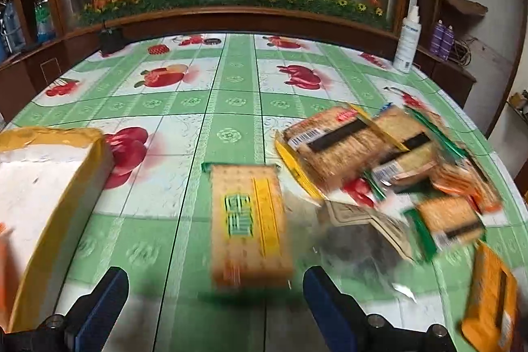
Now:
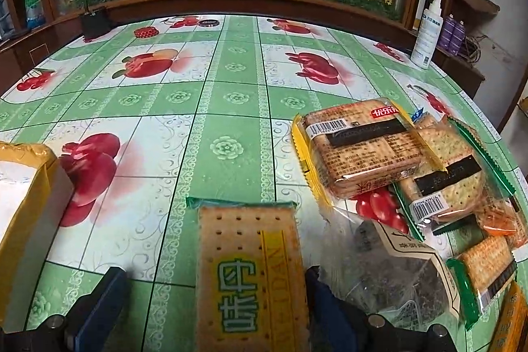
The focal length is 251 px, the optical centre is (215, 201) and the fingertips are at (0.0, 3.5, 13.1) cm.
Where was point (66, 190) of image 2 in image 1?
[110, 163]
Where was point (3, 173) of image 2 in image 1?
[48, 155]
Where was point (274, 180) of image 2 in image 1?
[264, 155]
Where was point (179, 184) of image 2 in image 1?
[196, 158]
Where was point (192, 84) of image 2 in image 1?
[201, 92]
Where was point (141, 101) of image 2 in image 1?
[161, 104]
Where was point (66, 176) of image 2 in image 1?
[111, 153]
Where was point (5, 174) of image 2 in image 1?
[50, 155]
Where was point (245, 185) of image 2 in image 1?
[243, 158]
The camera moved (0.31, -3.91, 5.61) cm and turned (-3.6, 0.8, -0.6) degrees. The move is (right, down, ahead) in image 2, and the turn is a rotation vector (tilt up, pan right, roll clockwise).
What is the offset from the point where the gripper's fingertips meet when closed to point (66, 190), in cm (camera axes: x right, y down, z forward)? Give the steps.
Match in image 1: (110, 163)
Lens distortion: large, but it mostly cancels out here
Without the rotation = (110, 163) rotated by (3.6, -0.8, 0.6) degrees = (105, 145)
Shift in y = 145 − 190 = -45 px
Pixels from centre = 145 − 201 = -56 px
Depth = (focal length × move down − pixels from centre × move ahead) ÷ shift = (251 × (-3.91) − (-56) × 5.61) ÷ (-45) = (-981.41 − (-314.16)) ÷ (-45) = -667.25 ÷ (-45) = 14.8 cm
Right of the camera ≈ -10.1 cm
Down from the camera ≈ -0.7 cm
Offset = (right, down, depth) − fingertips = (-10.1, -0.7, 14.8) − (0.0, 3.5, 13.1) = (-10.1, -4.2, 1.7) cm
Between the fingers? no
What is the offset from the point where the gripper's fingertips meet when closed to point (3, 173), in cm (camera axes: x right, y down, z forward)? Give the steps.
Match in image 1: (48, 155)
Lens distortion: too large to triangulate
Estimated depth ≈ 15.2 cm
Right of the camera ≈ -17.6 cm
Down from the camera ≈ -2.3 cm
Offset = (right, down, depth) − fingertips = (-17.6, -2.3, 15.2) − (0.0, 3.5, 13.1) = (-17.6, -5.8, 2.1) cm
Between the fingers? no
